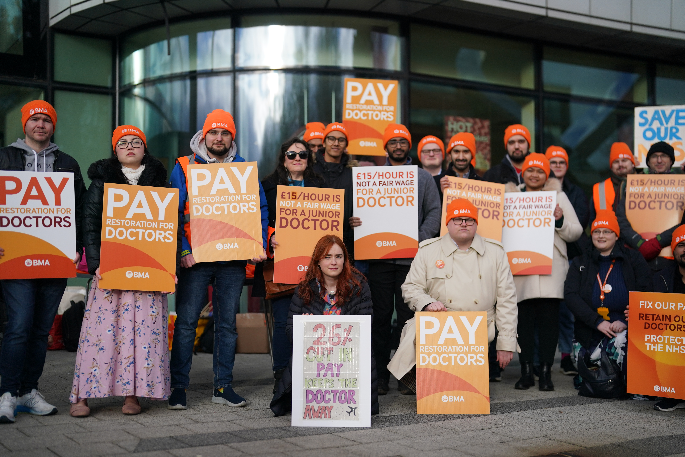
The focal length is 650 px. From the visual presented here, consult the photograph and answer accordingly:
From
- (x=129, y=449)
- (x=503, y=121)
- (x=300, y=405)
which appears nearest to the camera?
(x=129, y=449)

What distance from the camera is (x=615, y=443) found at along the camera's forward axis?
407cm

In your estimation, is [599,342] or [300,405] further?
[599,342]

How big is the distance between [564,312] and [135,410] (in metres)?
4.92

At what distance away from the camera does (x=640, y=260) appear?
5.77m

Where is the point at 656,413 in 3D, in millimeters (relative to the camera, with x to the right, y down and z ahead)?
(2400, 1412, 4984)

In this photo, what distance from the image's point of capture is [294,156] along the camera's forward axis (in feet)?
17.7

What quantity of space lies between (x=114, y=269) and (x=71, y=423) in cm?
106

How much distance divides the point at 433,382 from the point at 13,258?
3112 millimetres

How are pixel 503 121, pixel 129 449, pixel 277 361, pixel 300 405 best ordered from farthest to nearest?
1. pixel 503 121
2. pixel 277 361
3. pixel 300 405
4. pixel 129 449

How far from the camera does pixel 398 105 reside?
33.1 ft

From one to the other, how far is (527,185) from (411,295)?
1.82 meters

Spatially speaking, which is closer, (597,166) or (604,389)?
(604,389)

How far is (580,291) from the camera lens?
19.2 ft

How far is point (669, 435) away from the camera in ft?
14.1

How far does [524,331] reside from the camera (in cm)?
601

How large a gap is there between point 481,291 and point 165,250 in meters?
2.49

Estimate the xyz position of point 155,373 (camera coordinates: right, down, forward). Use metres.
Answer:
(-1.33, 1.04, 4.65)

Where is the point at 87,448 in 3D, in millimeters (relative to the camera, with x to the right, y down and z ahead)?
(-1470, 1263, 3756)

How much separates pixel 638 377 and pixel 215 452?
3.40 metres

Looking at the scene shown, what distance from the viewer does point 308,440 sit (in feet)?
13.3

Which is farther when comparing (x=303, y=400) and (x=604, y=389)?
(x=604, y=389)

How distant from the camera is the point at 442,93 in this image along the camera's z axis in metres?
10.5
